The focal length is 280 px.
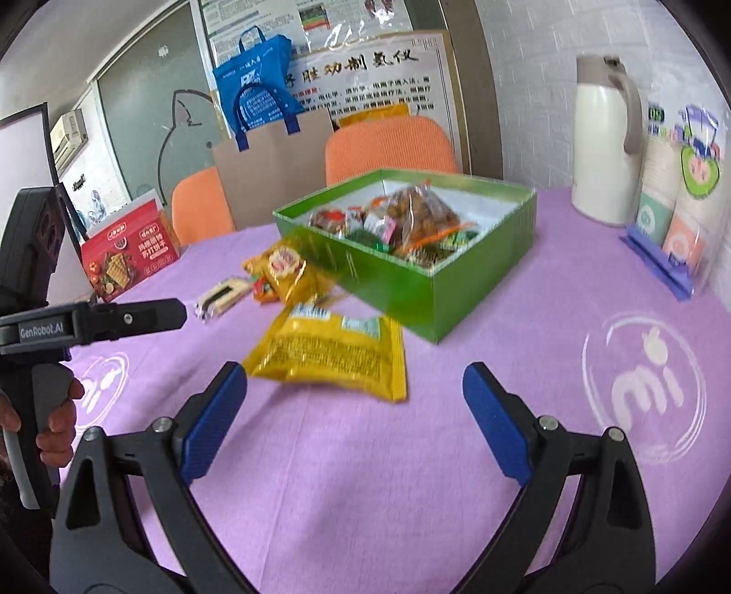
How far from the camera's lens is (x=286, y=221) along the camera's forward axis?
339 mm

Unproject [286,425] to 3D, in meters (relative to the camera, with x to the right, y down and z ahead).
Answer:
(-0.048, 0.100, 0.183)

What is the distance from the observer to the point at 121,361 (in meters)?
0.283

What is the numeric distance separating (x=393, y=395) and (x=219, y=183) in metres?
0.999

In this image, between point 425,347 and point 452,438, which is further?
point 425,347

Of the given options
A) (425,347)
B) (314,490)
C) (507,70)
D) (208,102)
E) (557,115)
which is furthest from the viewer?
(208,102)

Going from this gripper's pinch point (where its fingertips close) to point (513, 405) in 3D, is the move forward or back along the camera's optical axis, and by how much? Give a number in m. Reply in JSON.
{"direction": "back", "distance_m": 0.053}

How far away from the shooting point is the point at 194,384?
0.758 feet

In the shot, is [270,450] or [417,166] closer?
[270,450]

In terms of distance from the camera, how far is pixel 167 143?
1.054m

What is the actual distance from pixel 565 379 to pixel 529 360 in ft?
0.111

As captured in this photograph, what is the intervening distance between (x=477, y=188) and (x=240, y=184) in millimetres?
788

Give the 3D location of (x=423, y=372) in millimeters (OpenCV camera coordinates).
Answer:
(52, 63, 196)

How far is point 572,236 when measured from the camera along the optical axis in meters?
0.285

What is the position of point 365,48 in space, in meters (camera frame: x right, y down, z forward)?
(0.045, -0.856, 0.733)

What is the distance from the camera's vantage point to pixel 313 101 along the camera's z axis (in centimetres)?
90.0

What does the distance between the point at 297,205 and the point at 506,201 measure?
0.939ft

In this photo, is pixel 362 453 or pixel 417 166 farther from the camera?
pixel 417 166

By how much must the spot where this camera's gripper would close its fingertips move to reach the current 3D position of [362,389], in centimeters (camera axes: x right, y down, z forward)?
(0.6, 3.8, 6.6)

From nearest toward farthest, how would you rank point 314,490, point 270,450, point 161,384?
point 314,490
point 270,450
point 161,384

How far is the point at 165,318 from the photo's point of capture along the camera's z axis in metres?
0.133

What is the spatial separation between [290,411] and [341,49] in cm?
110.5

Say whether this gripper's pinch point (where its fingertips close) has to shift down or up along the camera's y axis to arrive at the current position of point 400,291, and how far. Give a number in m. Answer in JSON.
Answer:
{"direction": "up", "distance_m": 0.033}

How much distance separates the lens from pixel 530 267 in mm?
258

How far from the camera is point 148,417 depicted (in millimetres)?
201

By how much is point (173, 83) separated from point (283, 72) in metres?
0.674

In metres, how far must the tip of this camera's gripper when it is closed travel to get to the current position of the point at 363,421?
0.070
